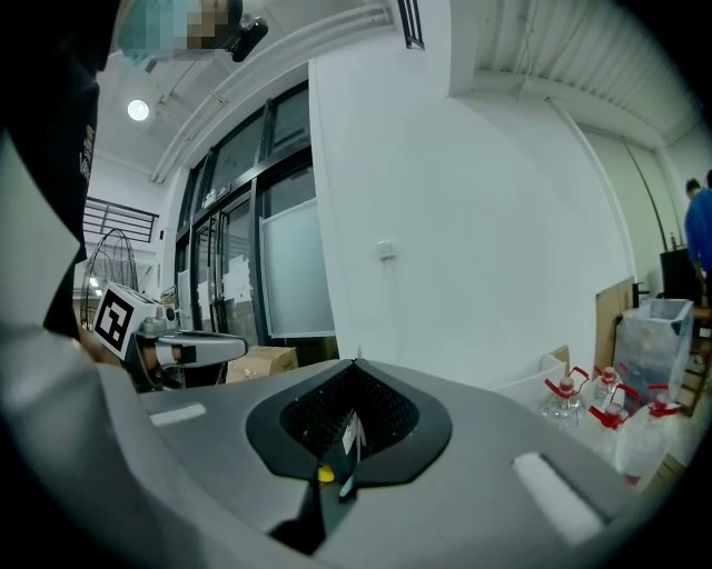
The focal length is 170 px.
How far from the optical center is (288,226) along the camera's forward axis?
152.8 centimetres

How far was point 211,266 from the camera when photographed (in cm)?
182.2

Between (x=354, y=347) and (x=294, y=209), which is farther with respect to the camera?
(x=294, y=209)

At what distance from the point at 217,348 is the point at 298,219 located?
1547 mm

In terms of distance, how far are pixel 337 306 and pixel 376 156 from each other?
0.976m

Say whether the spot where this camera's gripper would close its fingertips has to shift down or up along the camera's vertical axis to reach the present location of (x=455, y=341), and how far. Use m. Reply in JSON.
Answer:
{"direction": "down", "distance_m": 0.267}

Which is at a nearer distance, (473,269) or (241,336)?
(473,269)

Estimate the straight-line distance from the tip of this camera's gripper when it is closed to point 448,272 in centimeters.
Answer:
84.4

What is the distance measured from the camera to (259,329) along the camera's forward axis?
1456 millimetres

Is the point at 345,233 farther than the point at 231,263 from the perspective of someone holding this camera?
No

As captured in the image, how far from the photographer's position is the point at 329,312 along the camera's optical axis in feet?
4.372

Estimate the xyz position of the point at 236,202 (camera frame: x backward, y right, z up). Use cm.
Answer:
(-177.8, -154.9, 99.7)

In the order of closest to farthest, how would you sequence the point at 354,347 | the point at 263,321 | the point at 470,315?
1. the point at 470,315
2. the point at 354,347
3. the point at 263,321

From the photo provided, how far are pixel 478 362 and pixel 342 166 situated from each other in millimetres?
1444

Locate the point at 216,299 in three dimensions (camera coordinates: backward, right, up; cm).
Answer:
(-174.9, -177.0, -24.8)

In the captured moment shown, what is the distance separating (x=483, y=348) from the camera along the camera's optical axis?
2.348ft

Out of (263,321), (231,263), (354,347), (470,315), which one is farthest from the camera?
(231,263)

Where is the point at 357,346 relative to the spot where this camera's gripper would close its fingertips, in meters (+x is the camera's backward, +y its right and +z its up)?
(-0.798, 0.013, -0.320)

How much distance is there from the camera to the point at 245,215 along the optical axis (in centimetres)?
172.0

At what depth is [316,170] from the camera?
104.3 centimetres

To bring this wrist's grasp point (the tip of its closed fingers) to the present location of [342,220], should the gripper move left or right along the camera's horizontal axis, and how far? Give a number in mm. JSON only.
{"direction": "left", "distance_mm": 80}

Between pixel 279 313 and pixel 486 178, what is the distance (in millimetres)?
1910

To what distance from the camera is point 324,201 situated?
1005mm

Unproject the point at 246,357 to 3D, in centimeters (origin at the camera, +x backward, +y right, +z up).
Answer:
(-101.0, -78.7, -55.5)

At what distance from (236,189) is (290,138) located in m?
0.960

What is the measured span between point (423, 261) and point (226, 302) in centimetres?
217.0

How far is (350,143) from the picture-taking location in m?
0.990
